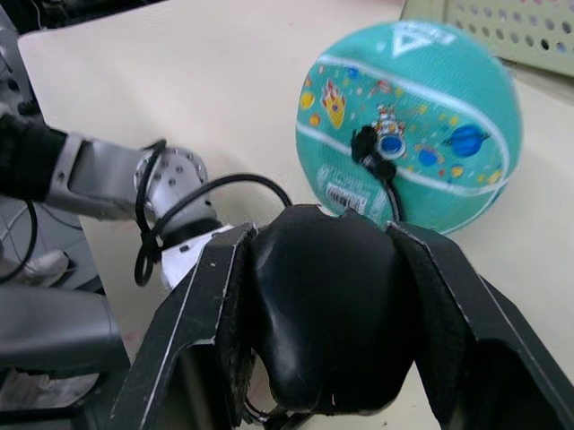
Input: Compute the depth of pixel (304, 116) in camera coordinates. (in cm)
Output: ~28.2 cm
Input: What's the length of the vector from pixel (304, 116) to pixel (321, 71)? (in cm)
Output: ~3.6 cm
Input: Does the gap between the lens and pixel (299, 276) exceed 4.1 cm? True or false?
Output: True
Input: Straight-line distance, pixel (59, 191) to pixel (383, 265)? (in cm)
Output: ~25.9 cm
Input: Does pixel (383, 265) appear deeper in the image than pixel (321, 71)? True or false?
Output: False
